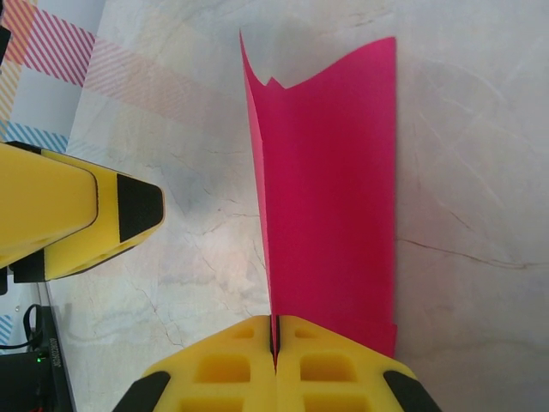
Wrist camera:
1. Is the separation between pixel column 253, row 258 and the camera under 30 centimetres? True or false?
True
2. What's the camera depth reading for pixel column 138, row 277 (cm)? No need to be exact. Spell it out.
Twenty-five centimetres
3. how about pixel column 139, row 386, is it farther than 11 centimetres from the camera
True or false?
False
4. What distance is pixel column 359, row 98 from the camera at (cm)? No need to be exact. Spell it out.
Twelve centimetres
